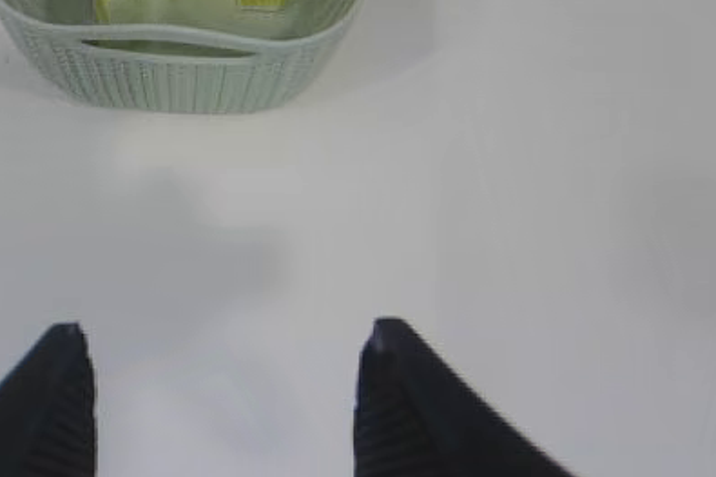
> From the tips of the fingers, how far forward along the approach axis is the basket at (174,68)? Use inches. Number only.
8.9
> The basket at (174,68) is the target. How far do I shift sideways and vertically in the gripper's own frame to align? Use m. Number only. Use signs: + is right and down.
(-0.014, 0.036)
